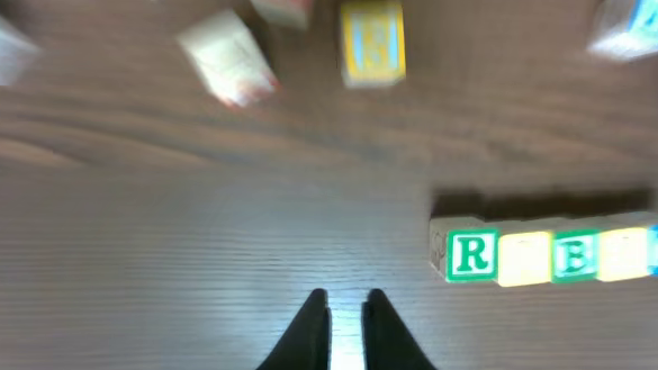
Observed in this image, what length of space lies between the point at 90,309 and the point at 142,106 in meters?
0.12

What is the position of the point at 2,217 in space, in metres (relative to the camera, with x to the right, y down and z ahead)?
(-0.184, 0.018, 0.212)

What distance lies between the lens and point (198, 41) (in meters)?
0.18

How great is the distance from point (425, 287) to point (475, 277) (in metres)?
0.04

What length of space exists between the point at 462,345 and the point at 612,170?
0.15 meters

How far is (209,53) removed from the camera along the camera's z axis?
0.18m

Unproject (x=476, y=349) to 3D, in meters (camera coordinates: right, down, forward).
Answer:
(0.098, 0.109, 0.239)

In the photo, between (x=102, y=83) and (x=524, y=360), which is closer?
(x=102, y=83)

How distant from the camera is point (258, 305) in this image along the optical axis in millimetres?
227

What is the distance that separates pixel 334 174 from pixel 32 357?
20.9cm

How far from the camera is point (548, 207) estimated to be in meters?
0.23

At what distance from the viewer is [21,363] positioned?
0.732 feet

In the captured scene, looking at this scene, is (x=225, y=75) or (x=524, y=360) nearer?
(x=225, y=75)

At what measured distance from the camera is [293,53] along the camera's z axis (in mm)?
209

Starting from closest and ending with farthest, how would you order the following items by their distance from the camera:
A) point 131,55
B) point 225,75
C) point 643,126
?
point 225,75
point 131,55
point 643,126

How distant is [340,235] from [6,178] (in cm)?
19.1

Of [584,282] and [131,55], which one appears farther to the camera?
[584,282]

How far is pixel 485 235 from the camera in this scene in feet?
0.65

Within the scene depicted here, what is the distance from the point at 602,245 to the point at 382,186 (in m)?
0.13

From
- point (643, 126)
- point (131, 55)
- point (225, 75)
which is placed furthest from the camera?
point (643, 126)

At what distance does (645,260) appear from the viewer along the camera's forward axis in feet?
0.67

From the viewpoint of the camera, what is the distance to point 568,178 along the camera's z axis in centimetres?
22.7

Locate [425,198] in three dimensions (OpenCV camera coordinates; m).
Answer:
(0.060, 0.008, 0.224)
